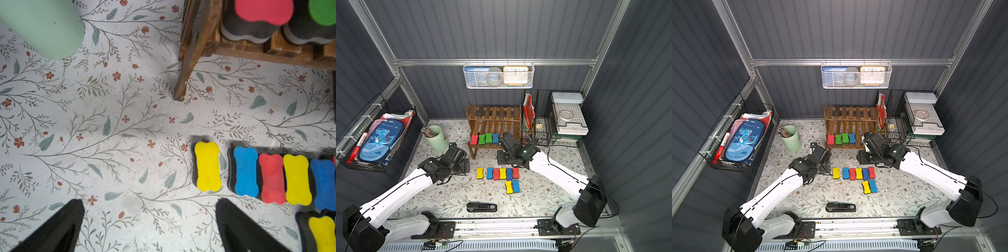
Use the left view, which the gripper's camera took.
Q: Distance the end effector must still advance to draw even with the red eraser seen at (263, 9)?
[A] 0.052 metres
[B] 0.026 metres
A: [A]
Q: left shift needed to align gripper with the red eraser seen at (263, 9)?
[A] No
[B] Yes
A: [A]
